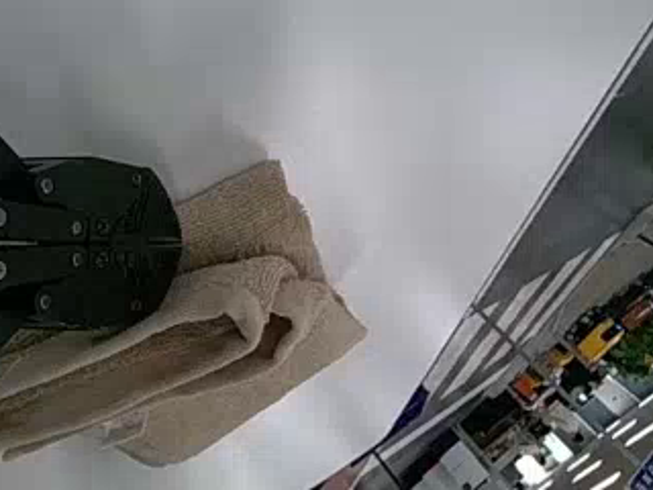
How far is the surface at (551, 433) from me, looking through this camera? In centimetres, please. Roughly is fine. Format: JSON
=> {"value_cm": 716}
How far is the surface at (88, 135) from me, looking through this camera? In centimetres, please. Roughly is fine. Format: JSON
=> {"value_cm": 17}
How far is the surface at (576, 109) from me, looking through this camera? In centimetres, please. Roughly is fine. Format: JSON
=> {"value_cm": 42}
How far is the surface at (484, 190) from me, looking through this camera? In centimetres, please. Roughly is fine. Format: JSON
=> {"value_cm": 42}
How far is the surface at (264, 421) from me, looking through this camera? In centimetres, please. Roughly is fine. Format: JSON
=> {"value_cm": 47}
